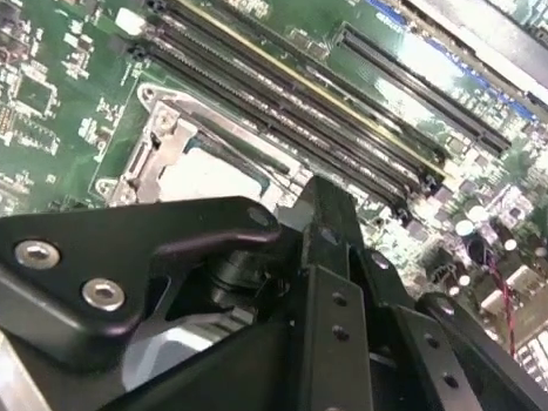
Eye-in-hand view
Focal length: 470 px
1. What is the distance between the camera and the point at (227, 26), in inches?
7.8 in
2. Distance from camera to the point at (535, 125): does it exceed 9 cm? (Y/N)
Y
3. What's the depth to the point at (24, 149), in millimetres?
237 mm
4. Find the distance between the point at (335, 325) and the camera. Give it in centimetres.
8.5 cm
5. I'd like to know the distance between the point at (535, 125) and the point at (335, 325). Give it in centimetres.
17.2 cm
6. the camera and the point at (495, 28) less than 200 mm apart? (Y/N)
Y
